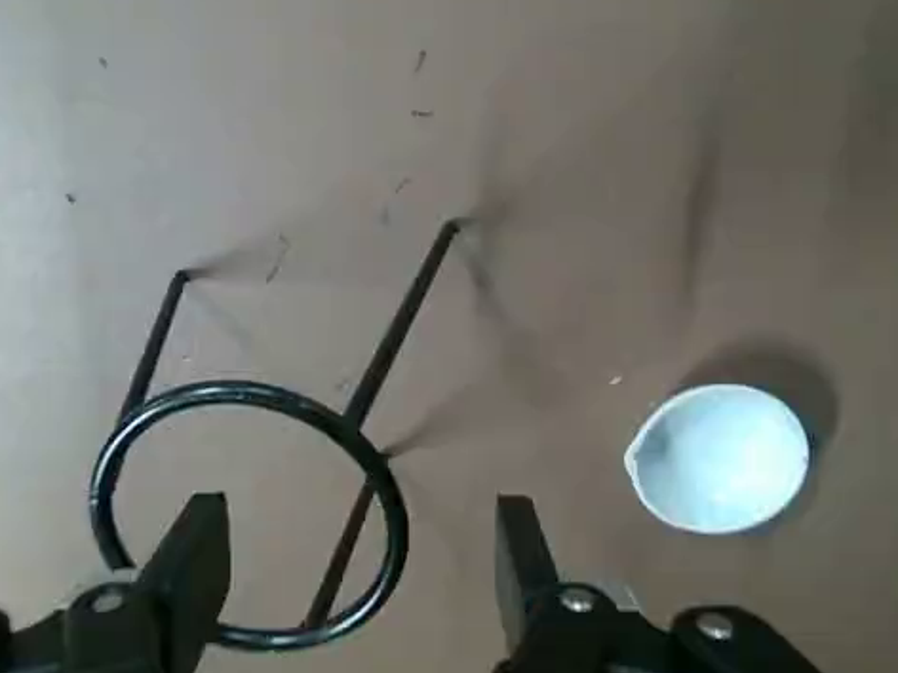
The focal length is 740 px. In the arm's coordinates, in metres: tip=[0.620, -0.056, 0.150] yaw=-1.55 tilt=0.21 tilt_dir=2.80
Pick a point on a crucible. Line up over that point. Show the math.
Crucible: pixel (720, 459)
Spot straight below the gripper: (378, 461)
Offset right in the image ~ 0.125 m
Offset up in the image ~ -0.067 m
Image right, in the arm's axes = (cos(yaw), sin(yaw)) = (cos(-1.55), sin(-1.55)) = (0.021, -1.000)
Image up, in the arm's axes = (-sin(yaw), cos(yaw)) = (1.000, 0.021)
Move = offset right * image right + offset up * image up = 0.125 * (0.021, -1.000) + (-0.067) * (1.000, 0.021) = (-0.064, -0.126) m
Target = tip + move = (0.620, -0.056) + (-0.064, -0.126) = (0.556, -0.182) m
Length of the move = sqrt((-0.064)**2 + (-0.126)**2) = 0.141 m
Lined up before the move (within 0.02 m)? 0.141 >= 0.02, so no
